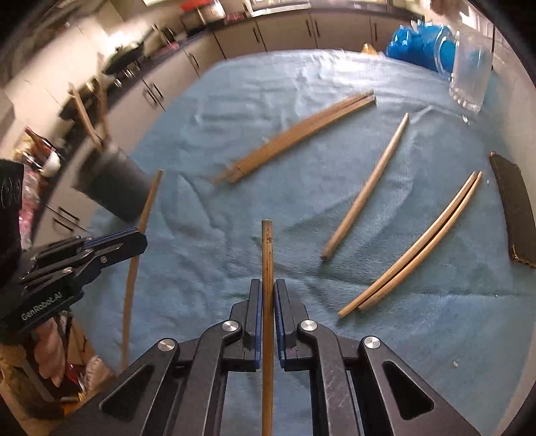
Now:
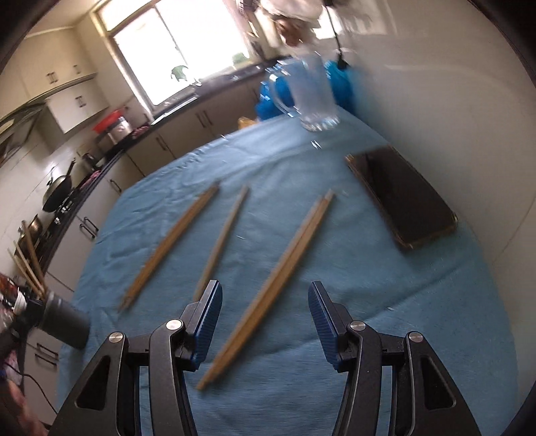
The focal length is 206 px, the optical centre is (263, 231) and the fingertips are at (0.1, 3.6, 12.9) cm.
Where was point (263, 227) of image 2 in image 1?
[427, 166]
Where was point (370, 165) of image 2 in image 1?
[506, 173]
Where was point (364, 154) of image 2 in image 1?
[502, 159]
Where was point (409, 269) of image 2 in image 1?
[510, 275]
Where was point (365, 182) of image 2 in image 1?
[500, 183]
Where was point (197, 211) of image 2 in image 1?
[349, 110]
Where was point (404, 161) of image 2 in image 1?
[524, 190]
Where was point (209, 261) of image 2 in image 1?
[377, 168]
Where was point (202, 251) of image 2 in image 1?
[359, 153]
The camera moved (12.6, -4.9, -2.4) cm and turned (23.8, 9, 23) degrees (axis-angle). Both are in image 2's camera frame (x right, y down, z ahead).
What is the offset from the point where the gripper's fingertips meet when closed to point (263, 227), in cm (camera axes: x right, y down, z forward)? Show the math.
In image 1: (427, 166)
Lens distortion: too large to triangulate
Estimated depth ≈ 24.3 cm
Right of the camera = (x - centre x) · depth / focal length = (263 - 263) · 24.3 / 206 = 0.0 cm
Down from the camera = (y - centre y) · depth / focal length = (227 - 231) · 24.3 / 206 = -0.5 cm
From the fingertips = (right, down, depth) - fingertips = (0.0, -0.5, 24.3) - (0.1, 3.6, 12.9) = (-0.1, -4.1, 11.4) cm
If I closed now, would that point be between the fingertips? no
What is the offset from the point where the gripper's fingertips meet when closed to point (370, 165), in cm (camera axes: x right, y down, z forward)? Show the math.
In image 1: (506, 173)
Lens distortion: too large to triangulate
Estimated depth ≈ 23.6 cm
Right of the camera ≈ 14.0 cm
Down from the camera ≈ -8.7 cm
From the fingertips = (right, down, depth) - fingertips = (14.0, -8.7, 23.6) - (0.1, 3.6, 12.9) = (13.9, -12.3, 10.7) cm
If I closed now, would that point be between the fingertips? no
